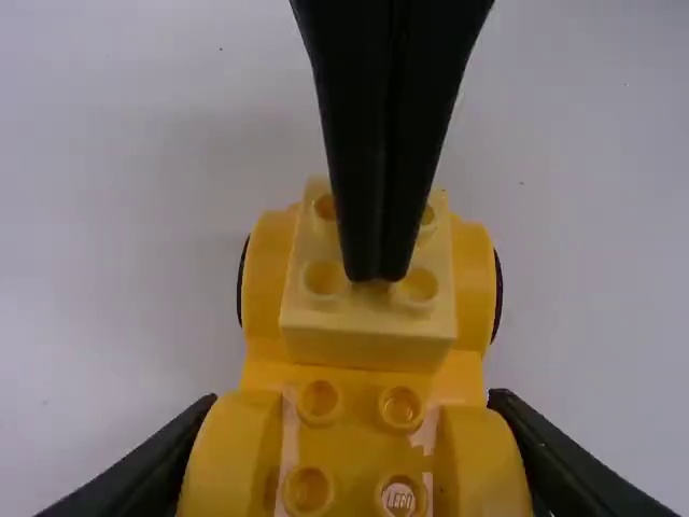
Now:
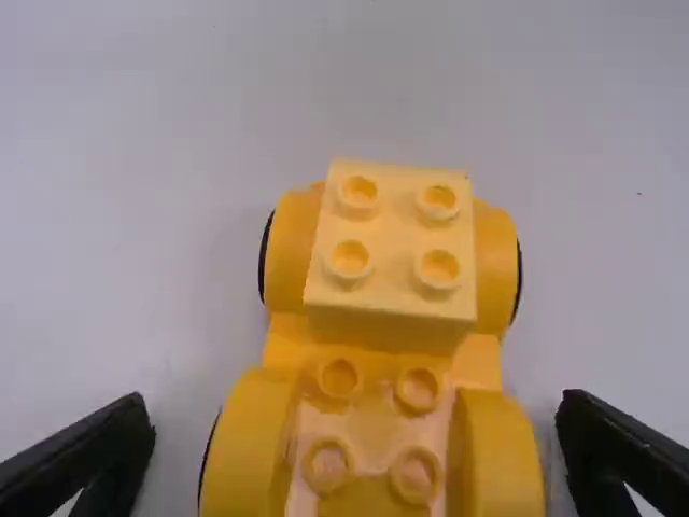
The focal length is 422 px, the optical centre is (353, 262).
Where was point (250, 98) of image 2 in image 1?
[139, 131]
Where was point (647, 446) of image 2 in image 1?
on the gripper
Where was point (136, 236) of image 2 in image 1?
[13, 283]
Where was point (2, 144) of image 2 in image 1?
out of view
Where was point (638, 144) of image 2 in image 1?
[520, 137]
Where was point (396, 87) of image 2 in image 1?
[287, 106]
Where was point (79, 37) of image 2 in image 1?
out of view
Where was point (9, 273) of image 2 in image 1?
out of view
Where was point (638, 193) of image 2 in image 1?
[522, 182]
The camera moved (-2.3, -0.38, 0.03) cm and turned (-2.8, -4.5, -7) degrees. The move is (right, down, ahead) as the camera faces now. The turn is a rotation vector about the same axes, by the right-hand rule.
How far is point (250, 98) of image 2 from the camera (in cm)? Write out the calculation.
Match in image 1: (139, 131)
Lens distortion: small
Corrected for the turn = (139, 131) rotated by (2.8, 4.5, 7) degrees = (194, 90)
Shift in x = 194 - 250 = -56 px
Pixels from centre = 194 - 353 = -159 px
Depth = (focal length * move right - pixels from centre * move ahead) / shift = (422 * (-2.3) - (-159) * 0.03) / (-56) = (-970.6 - (-4.77)) / (-56) = -965.83 / (-56) = 17.2 cm
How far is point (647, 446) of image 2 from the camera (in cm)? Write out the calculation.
Match in image 1: it moves with the camera, so can't triangulate
Depth by eye: about 6.7 cm
